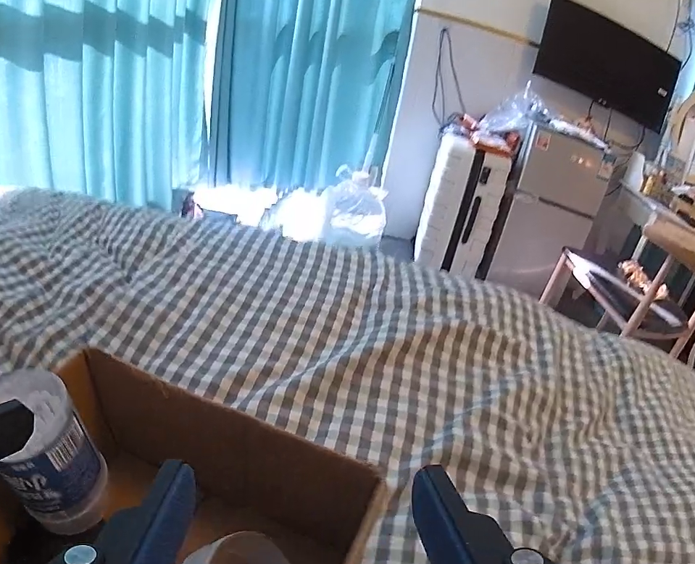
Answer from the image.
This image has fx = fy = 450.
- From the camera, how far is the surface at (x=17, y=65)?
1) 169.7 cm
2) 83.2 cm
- 2
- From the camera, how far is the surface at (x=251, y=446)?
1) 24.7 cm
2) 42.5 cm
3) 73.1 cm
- 1
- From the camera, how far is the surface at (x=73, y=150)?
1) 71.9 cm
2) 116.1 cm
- 2
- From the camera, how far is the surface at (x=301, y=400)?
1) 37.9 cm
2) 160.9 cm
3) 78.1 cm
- 1
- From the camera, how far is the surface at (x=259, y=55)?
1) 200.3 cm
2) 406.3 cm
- 1
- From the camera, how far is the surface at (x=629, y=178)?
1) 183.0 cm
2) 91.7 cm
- 1
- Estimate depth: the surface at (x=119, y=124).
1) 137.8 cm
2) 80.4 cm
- 1
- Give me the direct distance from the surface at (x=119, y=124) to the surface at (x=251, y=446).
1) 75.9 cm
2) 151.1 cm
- 2
